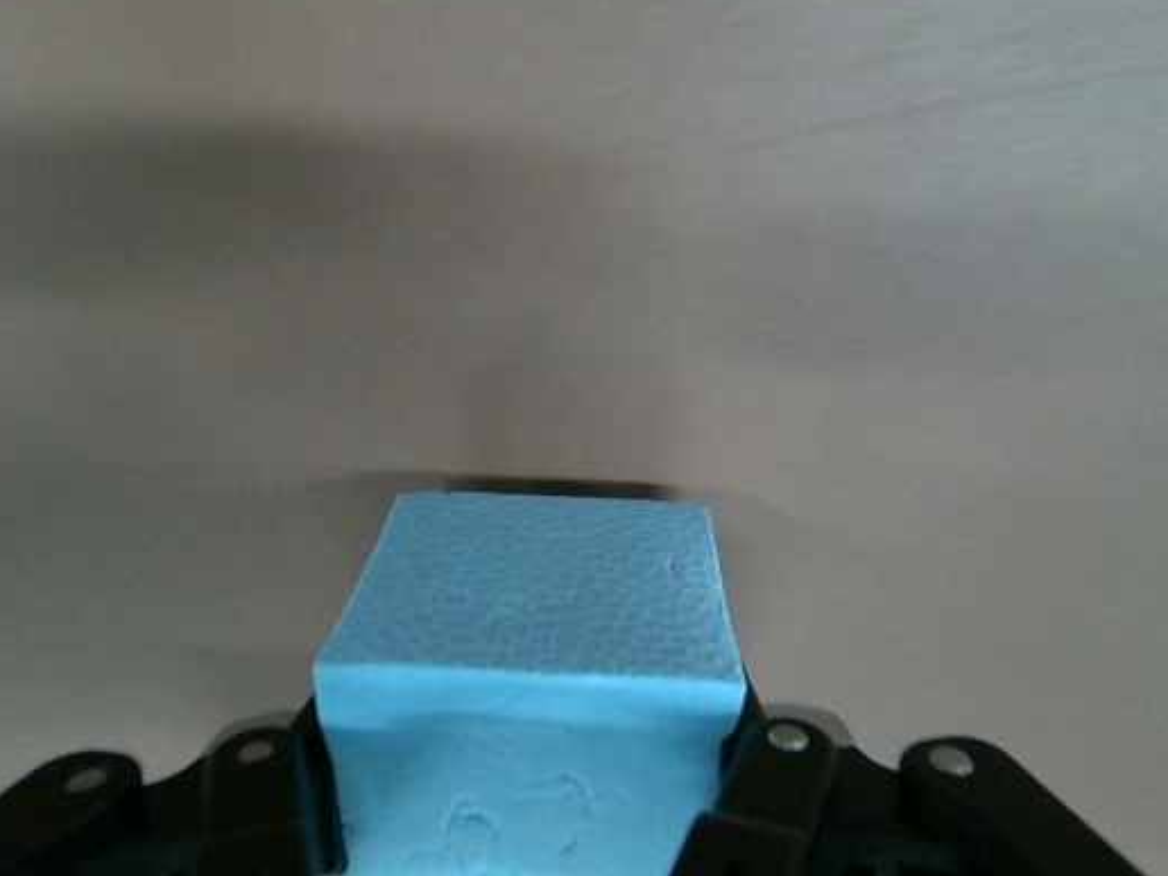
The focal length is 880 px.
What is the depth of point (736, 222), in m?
0.171
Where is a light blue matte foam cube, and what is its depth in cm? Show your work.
Pixel: (533, 680)
Edge pixels: (315, 685), (745, 685)
Size in the image = 745 − 315 = 430 px
Actual size ≈ 6.1 cm
Depth = focal length × actual size ÷ size in the image = 880 × 6.1 ÷ 430 = 12.5 cm
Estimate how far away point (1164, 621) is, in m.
0.190
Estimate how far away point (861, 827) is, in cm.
10.4
